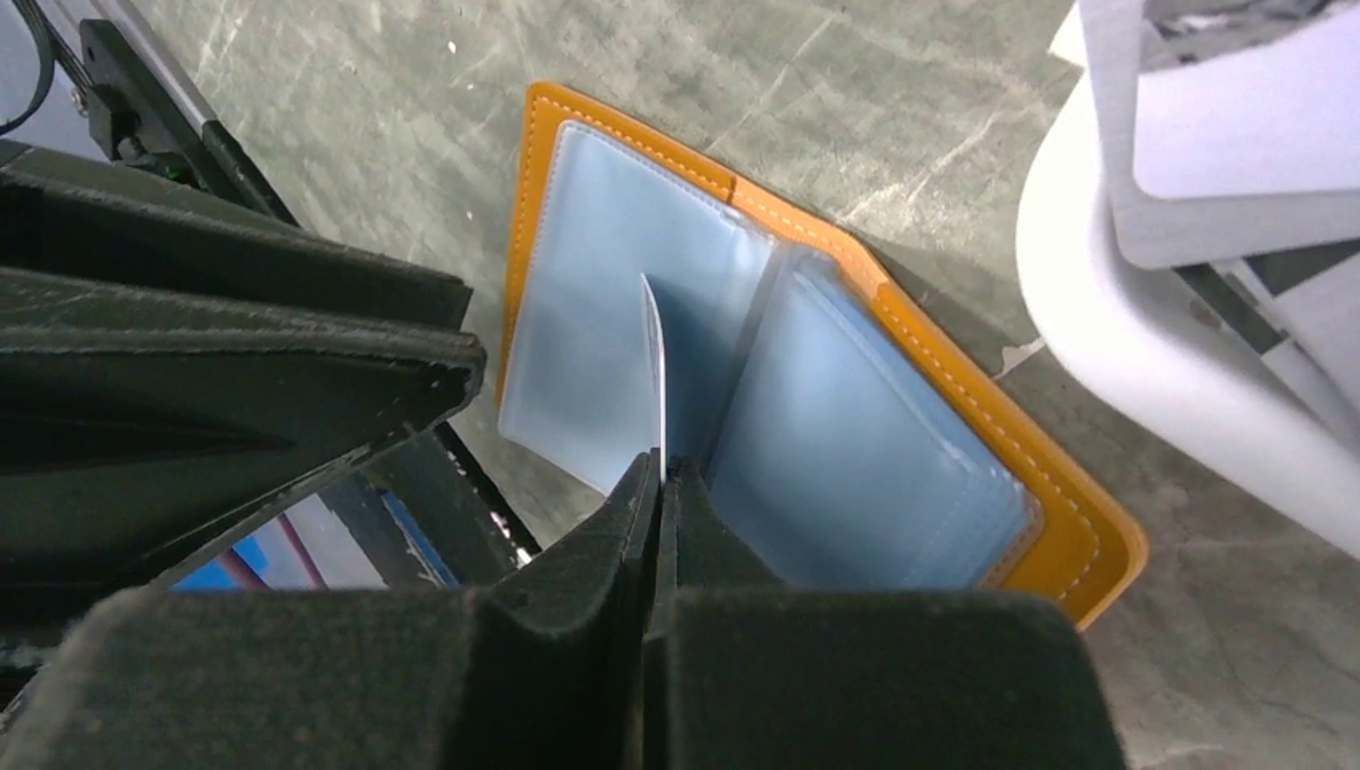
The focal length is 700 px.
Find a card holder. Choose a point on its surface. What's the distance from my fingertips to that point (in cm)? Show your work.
Where the fingertips would meet: at (665, 469), depth ≈ 14.9 cm
Card holder: at (932, 496), depth ≈ 13.6 cm
Ahead = object depth - fingertip depth = 13.6 - 14.9 = -1.3 cm
Right of the fingertips ≈ 5.3 cm
Down from the fingertips ≈ 0.4 cm
Distance = √(ahead² + right² + down²) = √((-1.3)² + 5.3² + 0.4²) = 5.5 cm
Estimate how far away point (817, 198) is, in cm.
13.5
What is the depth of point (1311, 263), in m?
0.063
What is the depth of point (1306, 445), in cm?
6.8
